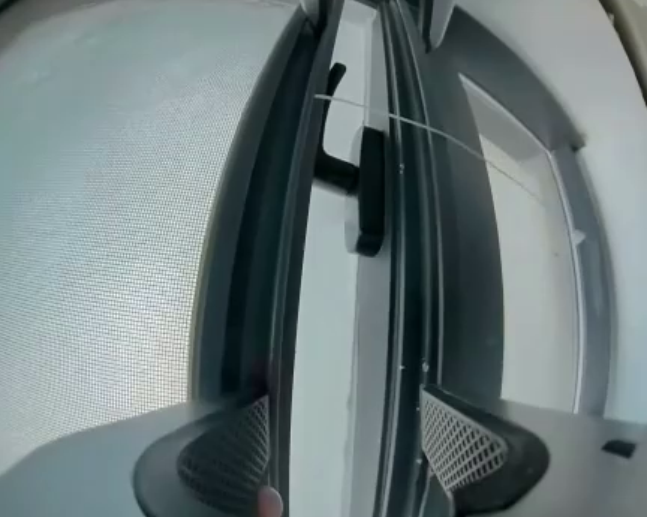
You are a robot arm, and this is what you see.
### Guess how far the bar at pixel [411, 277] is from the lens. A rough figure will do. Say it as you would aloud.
One hundred thirty-three millimetres

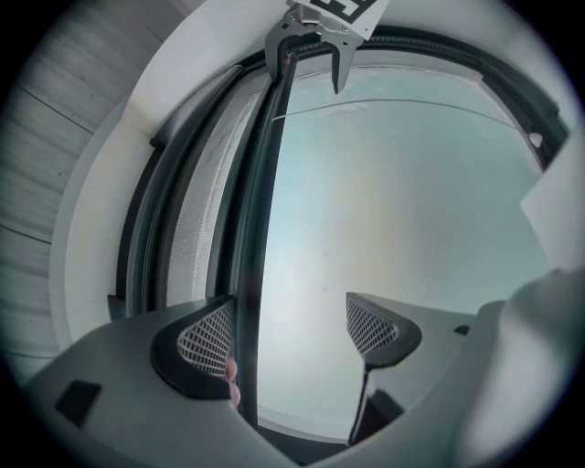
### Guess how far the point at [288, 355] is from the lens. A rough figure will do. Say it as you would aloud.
One hundred twenty-nine millimetres

